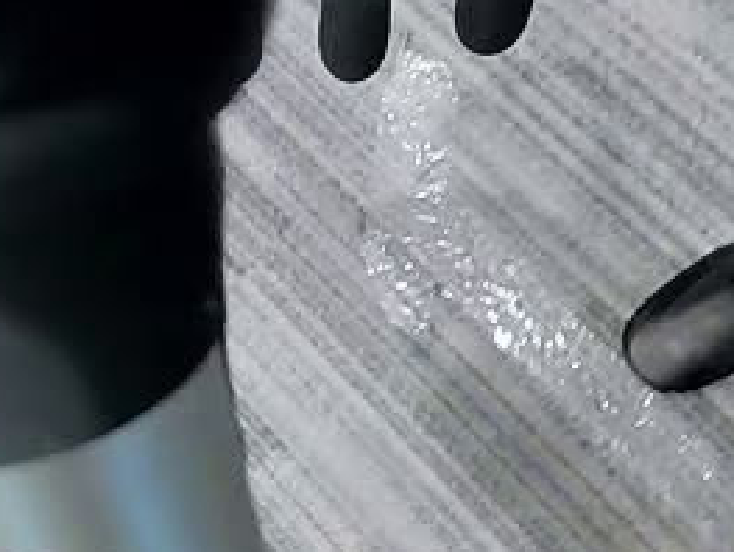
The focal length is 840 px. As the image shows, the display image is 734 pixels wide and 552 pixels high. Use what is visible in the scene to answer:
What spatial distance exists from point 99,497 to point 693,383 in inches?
20.74

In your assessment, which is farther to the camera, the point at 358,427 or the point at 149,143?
the point at 358,427

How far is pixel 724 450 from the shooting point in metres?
0.55

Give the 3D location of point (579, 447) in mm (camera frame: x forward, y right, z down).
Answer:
(565, 134, 108)

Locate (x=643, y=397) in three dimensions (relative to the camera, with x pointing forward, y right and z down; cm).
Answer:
(55.7, 17.2, 7.5)

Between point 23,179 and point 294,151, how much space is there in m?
0.55

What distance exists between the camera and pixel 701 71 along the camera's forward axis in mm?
547

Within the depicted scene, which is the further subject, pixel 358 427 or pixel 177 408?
pixel 358 427

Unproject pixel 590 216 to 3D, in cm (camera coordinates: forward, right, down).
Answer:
(56.0, 14.3, -4.0)

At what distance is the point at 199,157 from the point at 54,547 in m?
0.03

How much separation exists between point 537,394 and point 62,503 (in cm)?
52.7

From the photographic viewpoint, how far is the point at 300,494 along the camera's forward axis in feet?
1.97

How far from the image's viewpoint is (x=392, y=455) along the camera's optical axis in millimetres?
588

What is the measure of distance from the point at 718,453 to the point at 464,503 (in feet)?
0.52

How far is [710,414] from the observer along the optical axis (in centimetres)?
54.9

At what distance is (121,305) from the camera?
0.188ft

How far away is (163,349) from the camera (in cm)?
6.1

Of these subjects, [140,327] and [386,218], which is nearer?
[140,327]

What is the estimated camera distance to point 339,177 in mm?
591

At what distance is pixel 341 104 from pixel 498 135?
4.37 inches

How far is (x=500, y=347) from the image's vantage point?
0.57 m
